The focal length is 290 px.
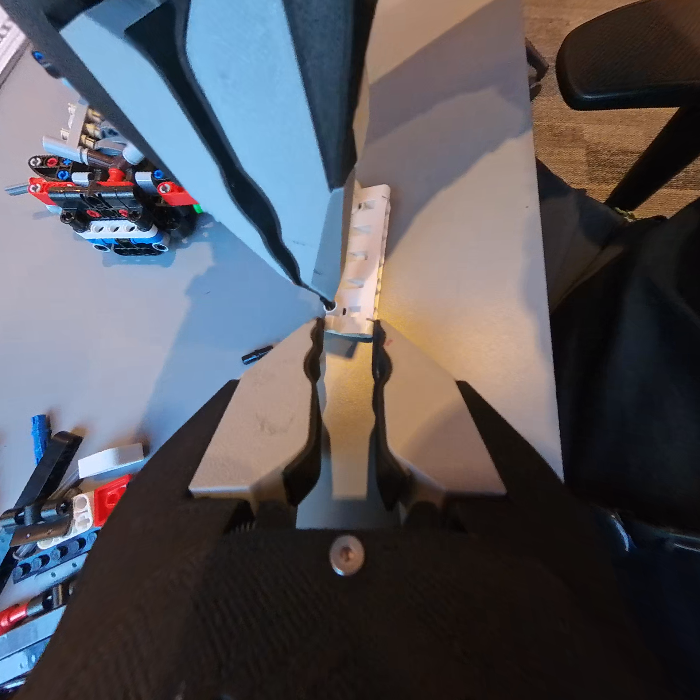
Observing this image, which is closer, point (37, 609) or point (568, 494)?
point (568, 494)

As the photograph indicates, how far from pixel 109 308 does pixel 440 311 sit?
0.178 meters

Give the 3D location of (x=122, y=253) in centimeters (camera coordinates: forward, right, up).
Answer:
(16.3, -12.7, 5.4)

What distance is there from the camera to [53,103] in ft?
0.630

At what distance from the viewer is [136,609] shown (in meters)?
0.044

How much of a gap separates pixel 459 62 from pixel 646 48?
0.495 ft

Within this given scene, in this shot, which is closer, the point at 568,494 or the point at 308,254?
the point at 568,494

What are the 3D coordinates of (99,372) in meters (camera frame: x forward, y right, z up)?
(0.151, -0.128, -0.011)

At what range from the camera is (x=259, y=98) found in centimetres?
6.3

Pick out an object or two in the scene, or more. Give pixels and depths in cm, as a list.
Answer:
- grey desk (94, 322): 15.7 cm
- long white ribbed Lego panel (365, 253): 15.9 cm

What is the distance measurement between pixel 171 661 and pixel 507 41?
32.9cm

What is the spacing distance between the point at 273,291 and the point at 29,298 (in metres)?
0.133

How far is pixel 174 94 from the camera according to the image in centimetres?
7.1

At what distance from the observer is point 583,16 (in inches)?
43.78

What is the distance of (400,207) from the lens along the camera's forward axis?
0.172 m

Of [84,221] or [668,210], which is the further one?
[668,210]

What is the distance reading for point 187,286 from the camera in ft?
0.531

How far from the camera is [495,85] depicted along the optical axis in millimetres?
193
